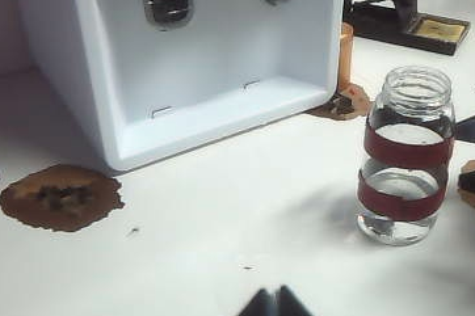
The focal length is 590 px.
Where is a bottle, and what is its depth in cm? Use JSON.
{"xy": [410, 127], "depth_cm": 40.3}
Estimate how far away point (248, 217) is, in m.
0.488
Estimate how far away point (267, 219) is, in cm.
48.5
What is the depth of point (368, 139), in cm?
42.7
